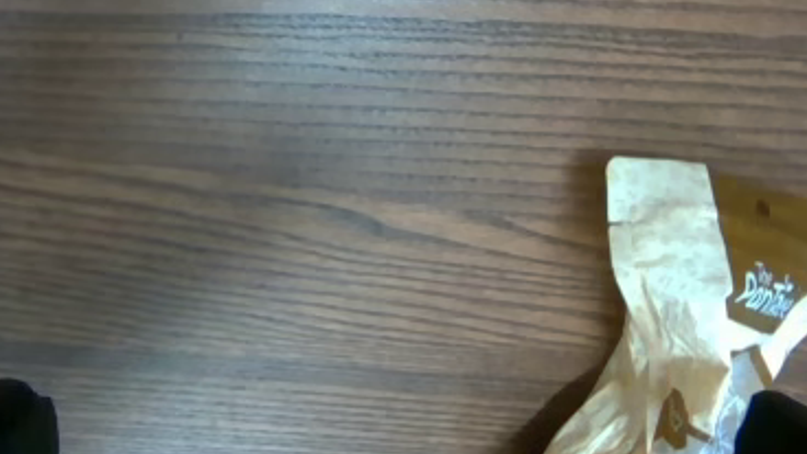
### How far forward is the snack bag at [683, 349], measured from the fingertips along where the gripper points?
15.2 cm

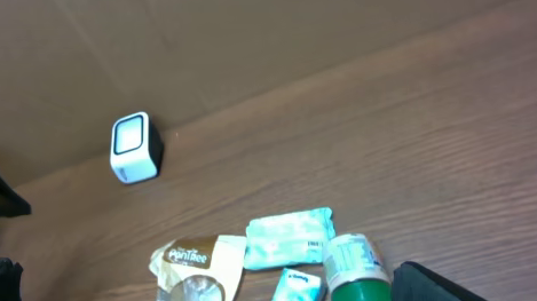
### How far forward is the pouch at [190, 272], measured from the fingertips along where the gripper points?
32.2 cm

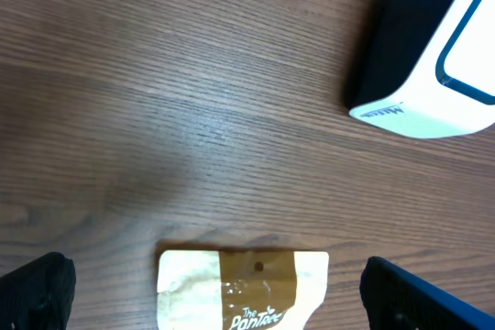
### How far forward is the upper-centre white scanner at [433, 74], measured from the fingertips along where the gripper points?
11.6 cm

